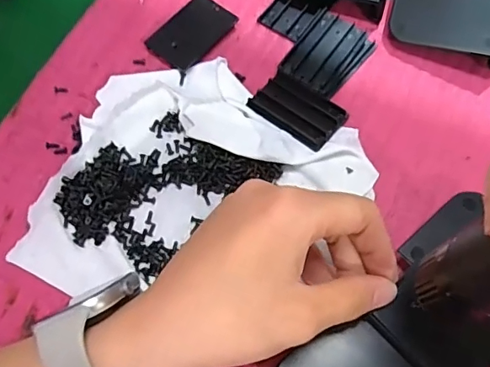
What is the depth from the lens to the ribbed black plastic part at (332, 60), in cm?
32.3
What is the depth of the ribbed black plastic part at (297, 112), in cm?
31.2
